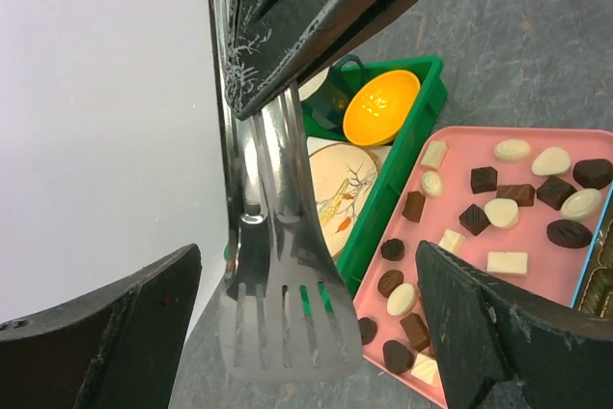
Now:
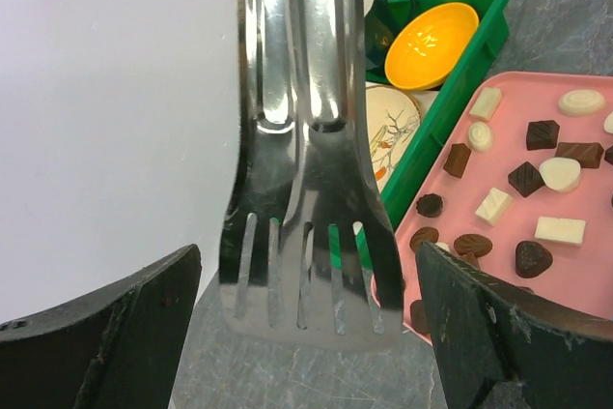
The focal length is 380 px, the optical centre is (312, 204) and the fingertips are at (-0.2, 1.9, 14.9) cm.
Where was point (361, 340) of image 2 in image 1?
[333, 370]
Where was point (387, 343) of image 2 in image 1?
[354, 369]
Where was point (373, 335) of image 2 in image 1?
[342, 363]
